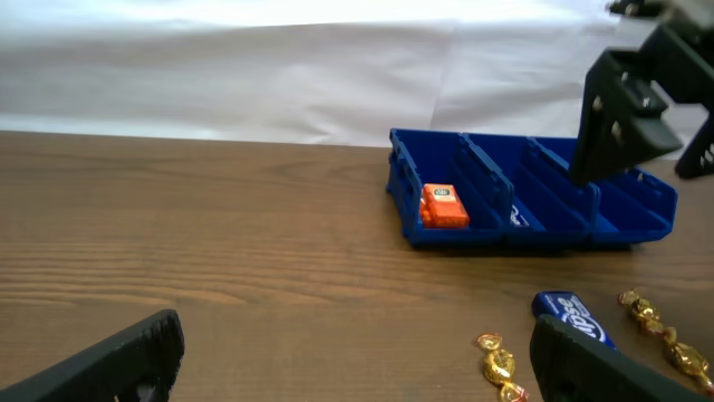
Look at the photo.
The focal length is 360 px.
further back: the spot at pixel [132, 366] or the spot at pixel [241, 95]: spot at pixel [241, 95]
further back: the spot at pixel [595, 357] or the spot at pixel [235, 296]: spot at pixel [235, 296]
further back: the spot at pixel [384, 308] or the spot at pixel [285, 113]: spot at pixel [285, 113]
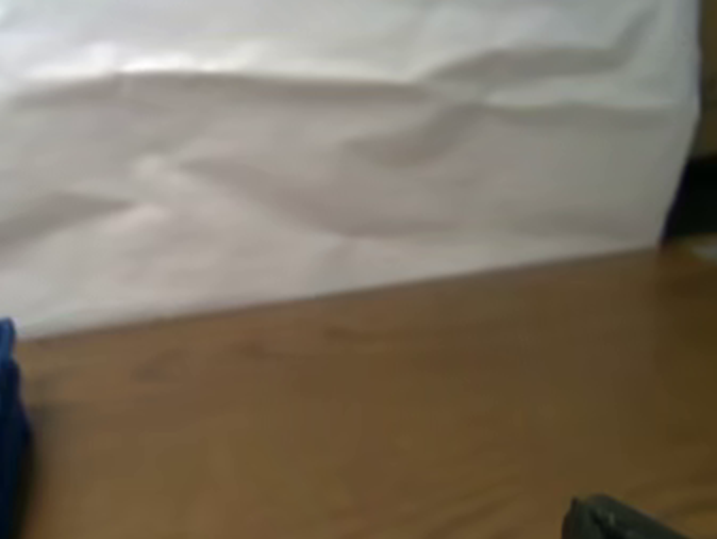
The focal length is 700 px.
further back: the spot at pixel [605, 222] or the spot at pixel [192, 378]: spot at pixel [605, 222]
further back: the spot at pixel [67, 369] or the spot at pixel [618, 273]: spot at pixel [618, 273]
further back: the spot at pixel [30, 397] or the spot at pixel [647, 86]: spot at pixel [647, 86]
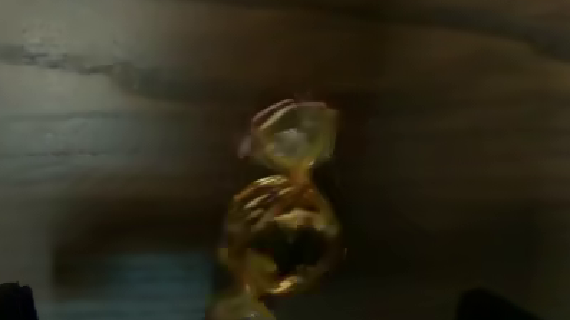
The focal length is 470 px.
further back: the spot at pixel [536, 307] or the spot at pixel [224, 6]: spot at pixel [536, 307]
